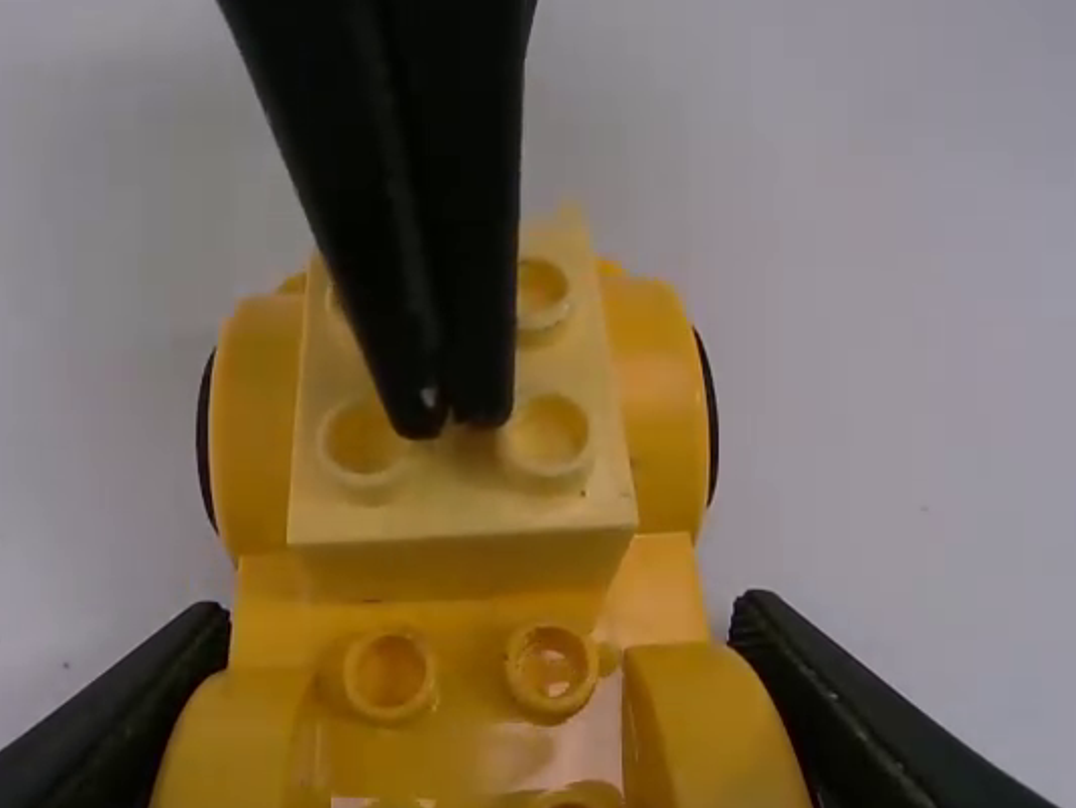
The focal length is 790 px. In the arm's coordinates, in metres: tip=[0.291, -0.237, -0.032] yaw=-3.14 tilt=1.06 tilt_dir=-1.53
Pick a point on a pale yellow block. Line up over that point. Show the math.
Pale yellow block: at (461, 508)
Spot straight below the gripper: (481, 643)
Error right in the picture: about 0.000 m
Error up in the picture: about 0.004 m
Picture right, in the arm's axes = (cos(yaw), sin(yaw)) = (cos(-3.14), sin(-3.14)) = (-1.000, -0.002)
Picture up, in the arm's axes = (-sin(yaw), cos(yaw)) = (0.002, -1.000)
Move = error right * picture right + error up * picture up = 0.000 * (-1.000, -0.002) + 0.004 * (0.002, -1.000) = (0.000, -0.004) m
New position = tip + move = (0.291, -0.237) + (0.000, -0.004) = (0.291, -0.241) m
Distance to move = sqrt(0.000^2 + (-0.004)^2) = 0.004 m
Lined up to begin with (within 0.02 m)? 0.004 < 0.02, so yes
